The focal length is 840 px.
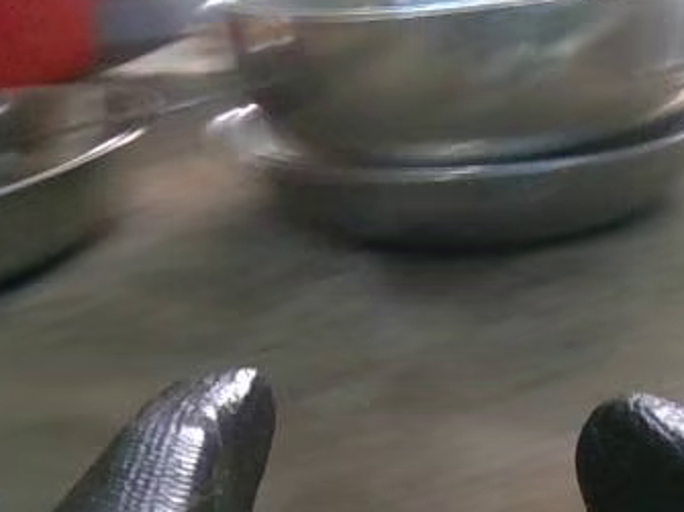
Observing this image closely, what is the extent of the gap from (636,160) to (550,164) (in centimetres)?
2.3

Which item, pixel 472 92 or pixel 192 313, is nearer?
pixel 472 92

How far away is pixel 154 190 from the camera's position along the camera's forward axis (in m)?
0.314

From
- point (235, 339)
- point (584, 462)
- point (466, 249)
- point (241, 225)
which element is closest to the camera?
point (584, 462)

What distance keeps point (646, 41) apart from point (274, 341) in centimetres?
10.9

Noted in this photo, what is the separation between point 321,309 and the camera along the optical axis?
0.676 feet

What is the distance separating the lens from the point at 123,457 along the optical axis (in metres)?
0.073

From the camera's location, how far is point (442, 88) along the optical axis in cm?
18.8

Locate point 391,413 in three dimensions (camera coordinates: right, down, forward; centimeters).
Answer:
(1.0, 3.1, 15.9)

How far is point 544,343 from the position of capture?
0.176 m

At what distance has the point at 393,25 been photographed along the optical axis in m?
0.181

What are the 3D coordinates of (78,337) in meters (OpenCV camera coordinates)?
(-0.066, 0.020, 0.209)

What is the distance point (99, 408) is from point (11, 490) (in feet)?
0.089

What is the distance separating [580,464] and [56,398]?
0.123 m

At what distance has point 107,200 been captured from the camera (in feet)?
0.876

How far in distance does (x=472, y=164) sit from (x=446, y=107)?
0.051 ft

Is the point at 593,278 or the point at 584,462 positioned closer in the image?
the point at 584,462

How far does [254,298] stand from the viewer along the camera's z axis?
0.216 metres

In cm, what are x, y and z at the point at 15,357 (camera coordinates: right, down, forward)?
(-7.9, 2.5, 20.4)

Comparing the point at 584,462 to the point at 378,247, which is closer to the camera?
the point at 584,462

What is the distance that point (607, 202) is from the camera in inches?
8.18

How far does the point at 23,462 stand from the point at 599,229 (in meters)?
0.156

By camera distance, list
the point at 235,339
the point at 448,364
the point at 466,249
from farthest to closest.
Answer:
1. the point at 466,249
2. the point at 235,339
3. the point at 448,364
